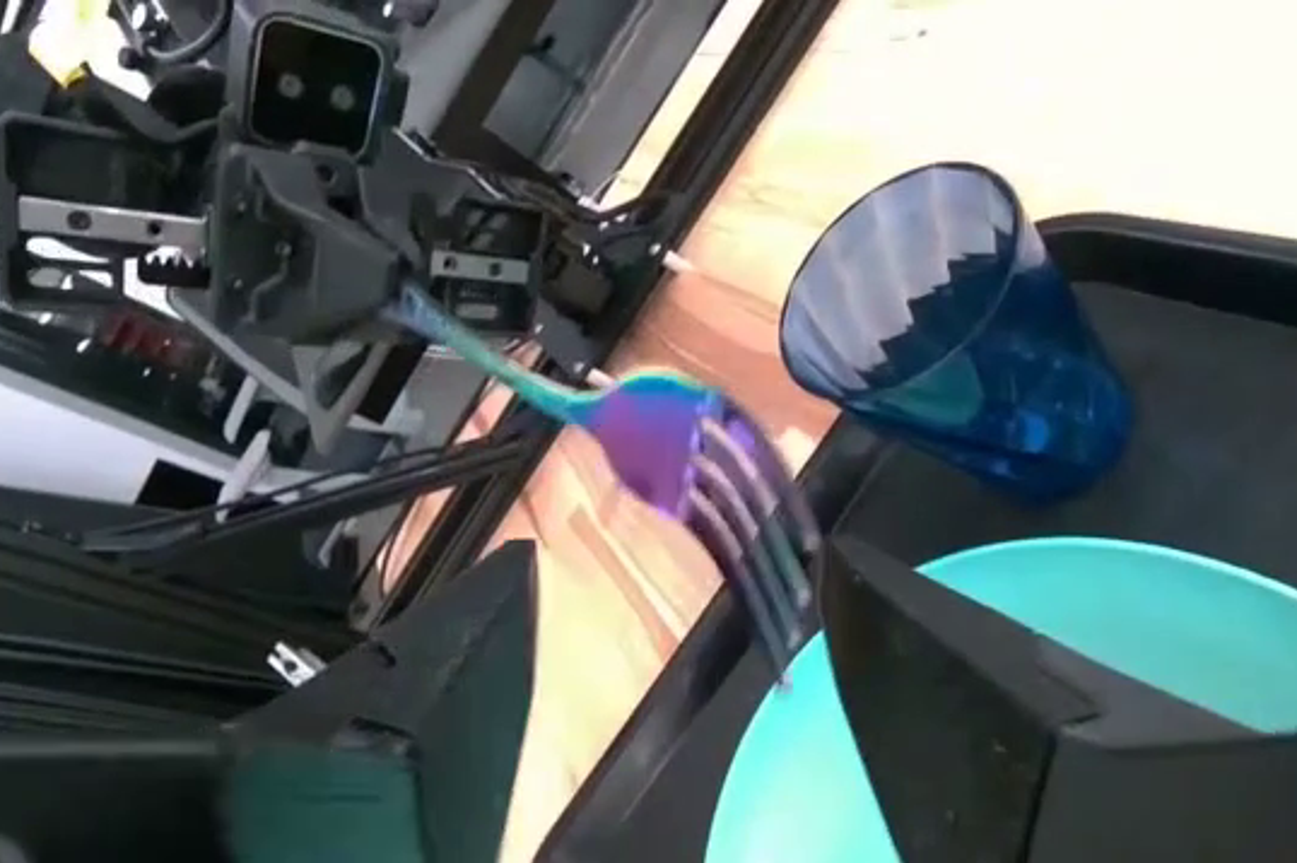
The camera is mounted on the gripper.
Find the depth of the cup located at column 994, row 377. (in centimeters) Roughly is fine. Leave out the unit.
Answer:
24
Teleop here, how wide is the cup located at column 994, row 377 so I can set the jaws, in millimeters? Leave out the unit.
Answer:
77
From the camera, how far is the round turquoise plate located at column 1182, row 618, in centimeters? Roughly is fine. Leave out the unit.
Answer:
23
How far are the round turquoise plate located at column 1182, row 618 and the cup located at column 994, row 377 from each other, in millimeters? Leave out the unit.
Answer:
92
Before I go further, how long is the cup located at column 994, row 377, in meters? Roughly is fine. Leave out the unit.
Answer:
0.13
